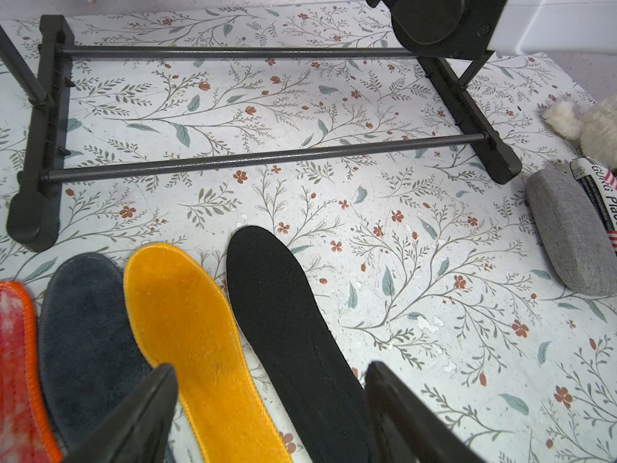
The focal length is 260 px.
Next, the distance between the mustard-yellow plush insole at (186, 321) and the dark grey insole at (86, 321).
81 mm
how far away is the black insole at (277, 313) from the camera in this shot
240 mm
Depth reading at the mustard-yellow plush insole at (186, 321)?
216 mm
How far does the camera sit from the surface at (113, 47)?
321 mm
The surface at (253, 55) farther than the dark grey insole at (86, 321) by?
188 mm
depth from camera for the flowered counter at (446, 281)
306 mm
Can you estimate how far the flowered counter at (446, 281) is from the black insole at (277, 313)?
192 mm
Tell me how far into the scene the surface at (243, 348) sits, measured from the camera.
228 mm
